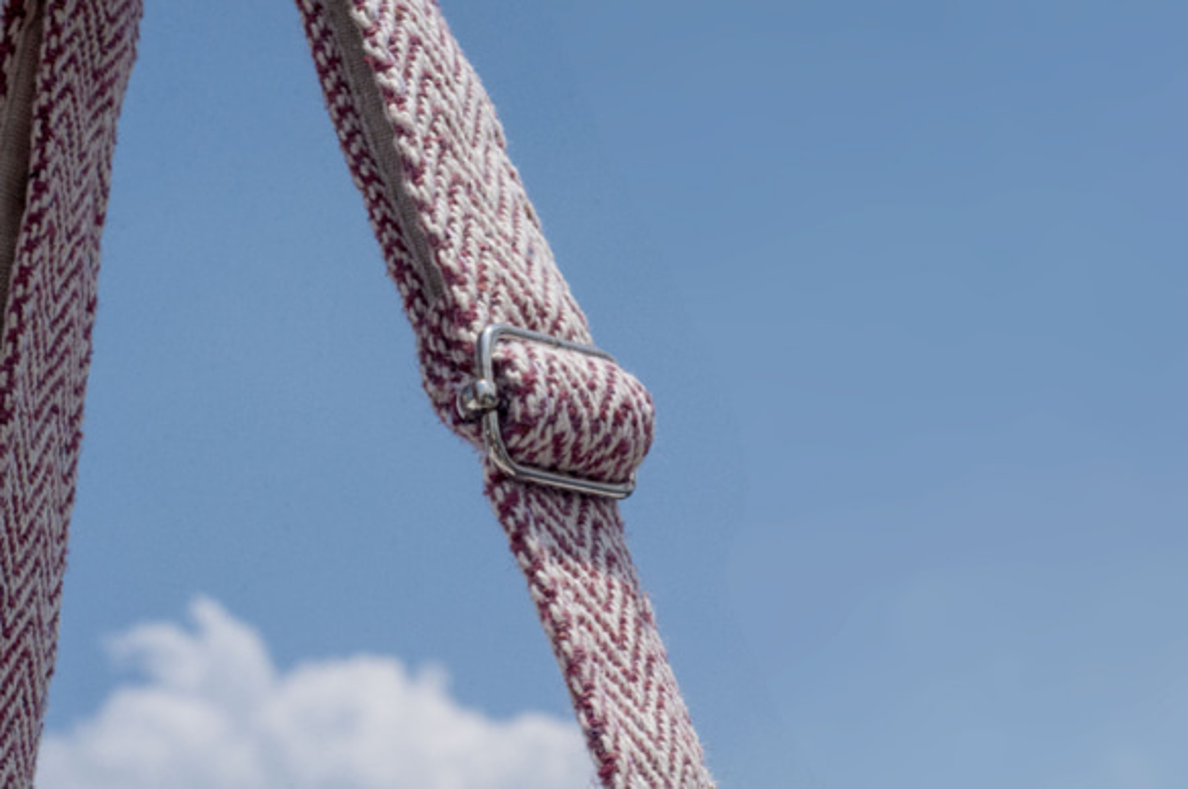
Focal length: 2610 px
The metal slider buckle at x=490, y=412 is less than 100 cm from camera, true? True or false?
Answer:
True
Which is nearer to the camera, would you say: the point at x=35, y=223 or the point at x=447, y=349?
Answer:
point at x=447, y=349
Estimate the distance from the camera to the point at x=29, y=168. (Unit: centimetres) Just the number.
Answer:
59.1
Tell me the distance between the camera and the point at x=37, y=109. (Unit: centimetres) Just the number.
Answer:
57.9
